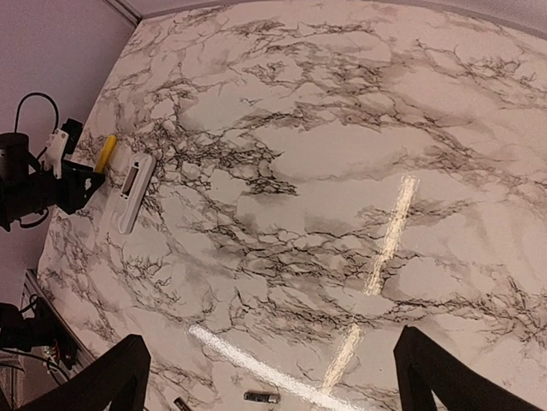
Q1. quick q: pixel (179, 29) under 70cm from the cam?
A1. Yes

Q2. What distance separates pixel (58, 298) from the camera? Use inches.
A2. 19.5

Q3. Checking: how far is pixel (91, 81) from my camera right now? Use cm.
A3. 62.6

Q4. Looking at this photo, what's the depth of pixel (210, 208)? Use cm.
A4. 38.2

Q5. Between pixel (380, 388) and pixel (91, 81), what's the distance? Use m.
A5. 0.853

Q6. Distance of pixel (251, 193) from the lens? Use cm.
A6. 36.3

